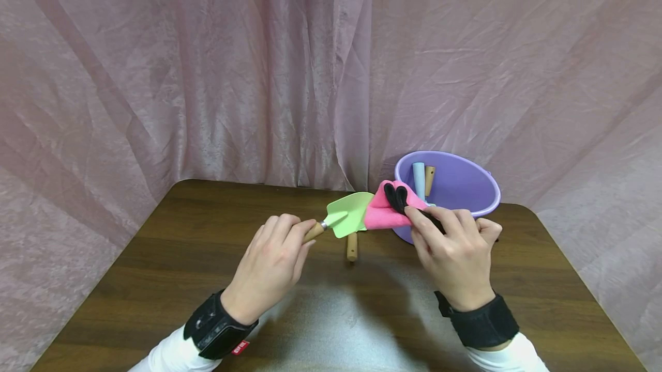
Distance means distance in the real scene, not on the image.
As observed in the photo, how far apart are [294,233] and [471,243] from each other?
0.221 m

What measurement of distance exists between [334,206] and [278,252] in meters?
0.119

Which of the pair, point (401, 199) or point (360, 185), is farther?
point (360, 185)

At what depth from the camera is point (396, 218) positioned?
0.367 meters

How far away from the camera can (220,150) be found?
61.1cm

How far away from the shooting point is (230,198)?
66.5cm

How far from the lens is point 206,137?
1.803ft

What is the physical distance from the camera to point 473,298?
303 millimetres

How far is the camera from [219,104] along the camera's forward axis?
0.507 meters

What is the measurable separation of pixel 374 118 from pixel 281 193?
0.340 metres

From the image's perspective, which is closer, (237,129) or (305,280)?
(305,280)

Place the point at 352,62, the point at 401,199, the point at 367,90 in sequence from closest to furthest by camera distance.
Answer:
the point at 401,199
the point at 352,62
the point at 367,90

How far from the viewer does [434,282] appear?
1.052 ft

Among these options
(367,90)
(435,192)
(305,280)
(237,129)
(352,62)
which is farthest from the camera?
(435,192)

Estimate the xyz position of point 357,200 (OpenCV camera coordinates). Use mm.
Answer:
(38, 29, 407)

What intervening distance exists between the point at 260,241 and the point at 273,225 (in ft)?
0.091

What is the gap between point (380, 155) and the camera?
60.7 cm

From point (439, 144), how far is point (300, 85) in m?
0.339

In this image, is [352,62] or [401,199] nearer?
[401,199]

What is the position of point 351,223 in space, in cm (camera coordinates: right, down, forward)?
(2.9, 7.0, 40.5)

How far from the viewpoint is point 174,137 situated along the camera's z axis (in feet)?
1.894

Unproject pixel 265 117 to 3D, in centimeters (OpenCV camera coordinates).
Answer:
(-15.4, -16.6, 55.5)

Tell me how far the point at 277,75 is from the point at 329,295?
46.9 cm
